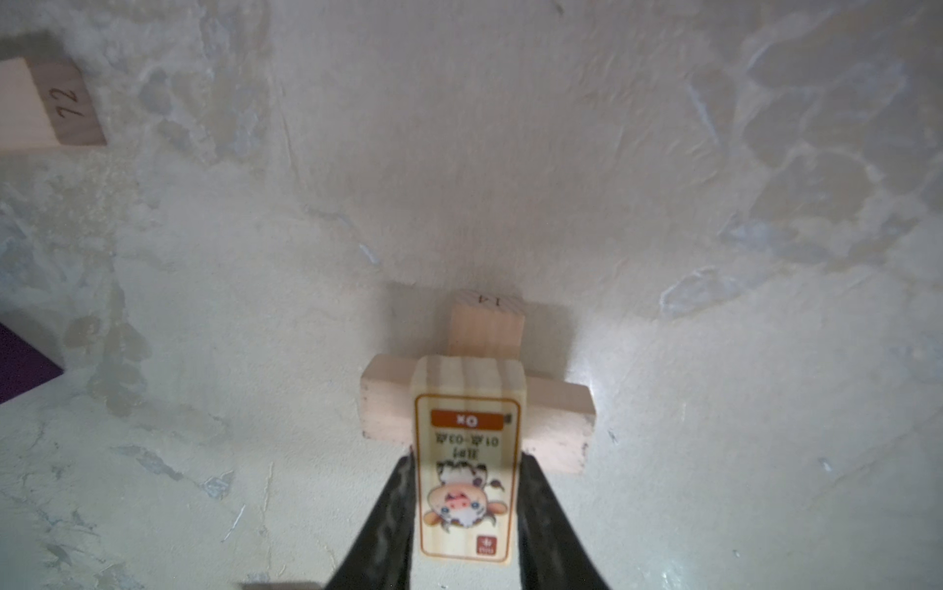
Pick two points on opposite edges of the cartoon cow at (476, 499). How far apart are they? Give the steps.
Physical size ≈ 2.1 cm
Edge pixels: (429, 492), (506, 504)
Apparent size = √((506 - 429)² + (504 - 492)²) = 78 px
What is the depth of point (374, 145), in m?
0.112
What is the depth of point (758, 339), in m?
0.115
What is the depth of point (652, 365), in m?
0.123
